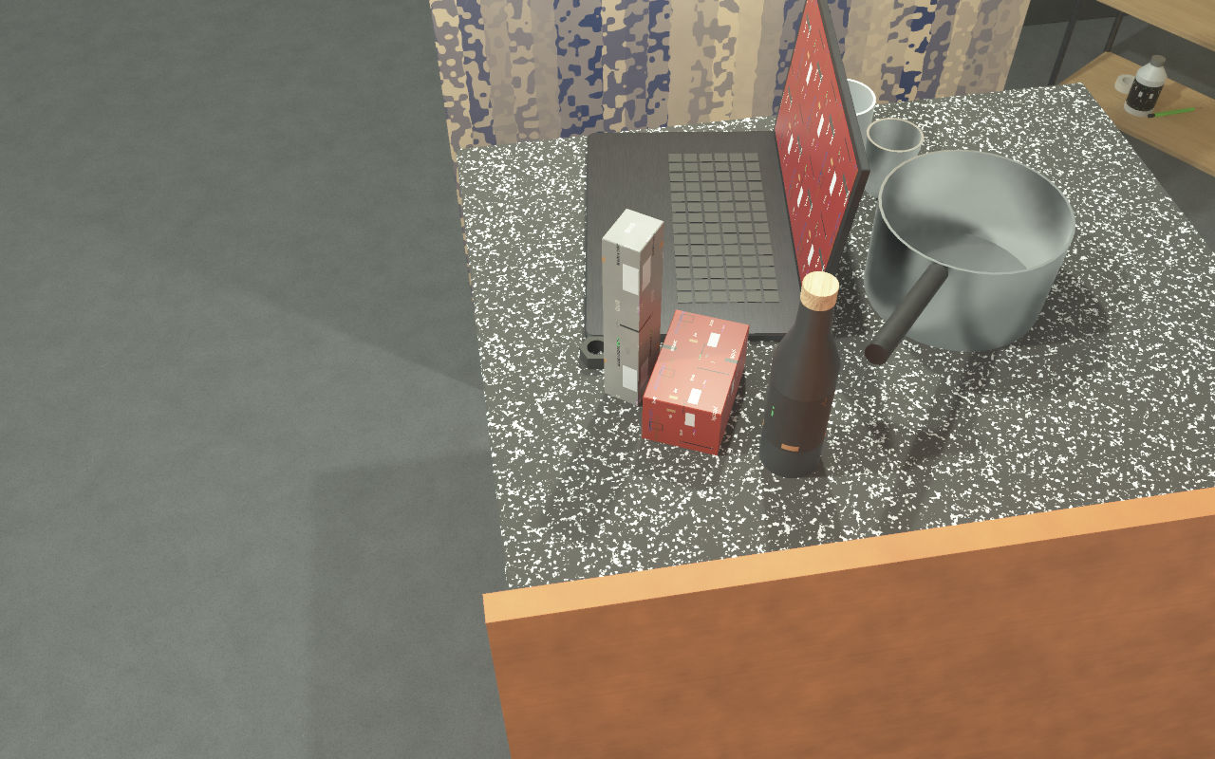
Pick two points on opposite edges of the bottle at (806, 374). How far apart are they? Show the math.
Real size ≈ 5.8 cm
Endpoints: (771, 367), (836, 381)
Size in the image = √((836 - 771)² + (381 - 367)²) = 66 px
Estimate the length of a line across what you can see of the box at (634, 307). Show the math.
Real size ≈ 5.6 cm
Endpoints: (603, 306), (660, 308)
Size in the image = √((660 - 603)² + (308 - 306)²) = 57 px
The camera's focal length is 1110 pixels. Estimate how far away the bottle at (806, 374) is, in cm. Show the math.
Distance from the camera = focal length · real size / size in the image = 1110 · 5.8 / 66 = 97.5 cm
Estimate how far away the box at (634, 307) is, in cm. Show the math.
Distance from the camera = focal length · real size / size in the image = 1110 · 5.6 / 57 = 109.1 cm
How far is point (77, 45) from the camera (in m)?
2.878
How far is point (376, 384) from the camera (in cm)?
209.7
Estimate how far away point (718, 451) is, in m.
1.088
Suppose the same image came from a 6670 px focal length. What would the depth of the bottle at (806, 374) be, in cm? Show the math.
Distance from the camera = focal length · real size / size in the image = 6670 · 5.8 / 66 = 586.2 cm
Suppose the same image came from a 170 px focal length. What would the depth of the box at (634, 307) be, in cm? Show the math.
Distance from the camera = focal length · real size / size in the image = 170 · 5.6 / 57 = 16.7 cm
